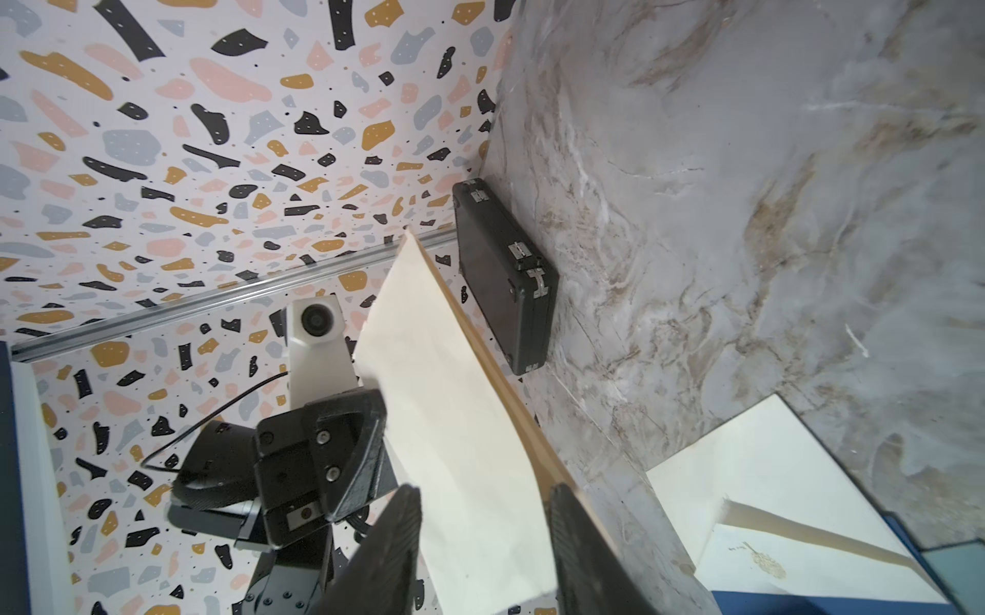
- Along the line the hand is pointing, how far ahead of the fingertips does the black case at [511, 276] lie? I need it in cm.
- 38.7 centimeters.
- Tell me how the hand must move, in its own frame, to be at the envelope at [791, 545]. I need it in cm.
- Right by 21.3 centimeters, down by 16.0 centimeters and forward by 8.5 centimeters.
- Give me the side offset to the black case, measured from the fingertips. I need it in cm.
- Right by 3.2 centimeters.
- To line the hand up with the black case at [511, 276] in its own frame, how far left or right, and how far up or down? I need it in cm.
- Right by 3.2 centimeters and down by 9.4 centimeters.
